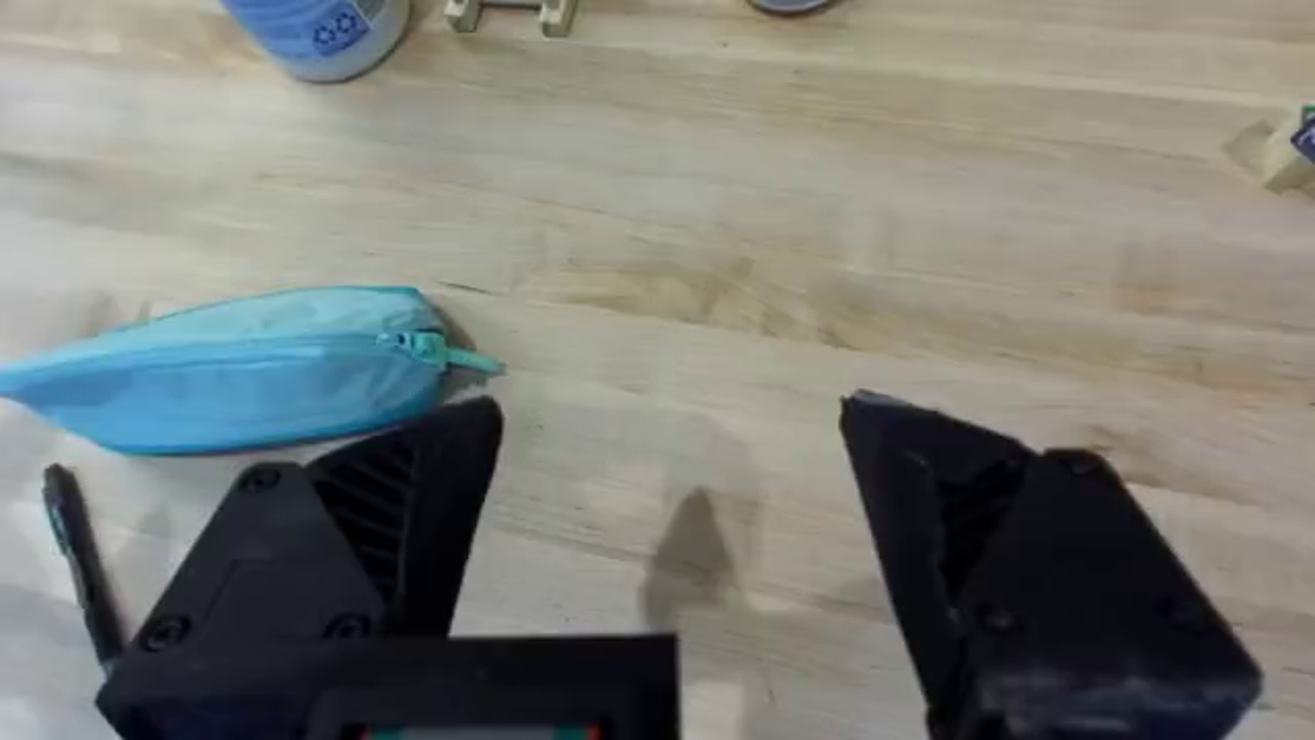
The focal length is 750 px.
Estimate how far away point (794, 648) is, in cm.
37.0
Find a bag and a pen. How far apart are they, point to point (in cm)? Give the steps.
Bag: at (227, 371), depth: about 37.4 cm
Pen: at (81, 568), depth: about 43.2 cm
Offset in the image plane: about 16.5 cm
Depth offset = 43.2 - 37.4 = 5.8 cm
Straight-line distance = sqrt(offset in the image plane^2 + depth offset^2) = sqrt(16.5^2 + 5.8^2) = 17.5 cm
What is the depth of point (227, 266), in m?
0.490
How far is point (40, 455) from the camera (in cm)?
46.6
